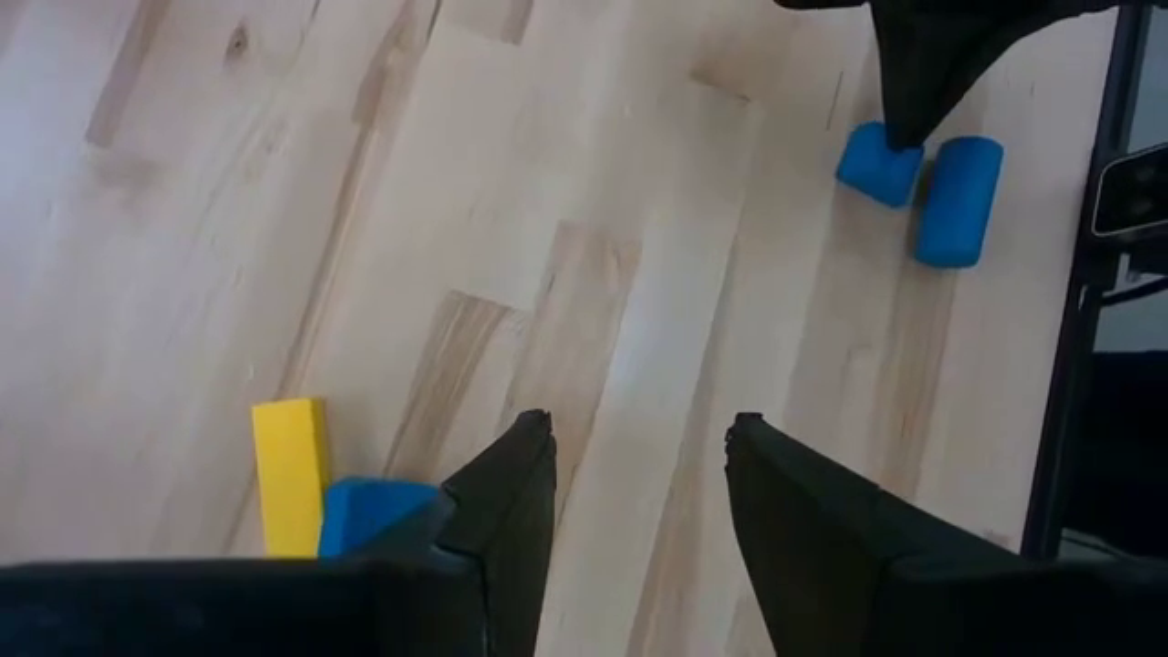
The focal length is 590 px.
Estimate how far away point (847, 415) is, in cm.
29.8
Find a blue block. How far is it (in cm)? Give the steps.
Position in the image: (878, 170)
Edges: (847, 145), (915, 181)
Size in the image = √((915 - 847)² + (181 - 145)²) = 77 px
Actual size ≈ 3.8 cm
Distance from the camera = focal length × actual size / size in the image = 590 × 3.8 / 77 = 29.1 cm
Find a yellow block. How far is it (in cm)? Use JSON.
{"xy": [285, 420], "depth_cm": 25.2}
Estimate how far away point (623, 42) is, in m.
0.30
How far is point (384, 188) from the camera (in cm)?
28.2
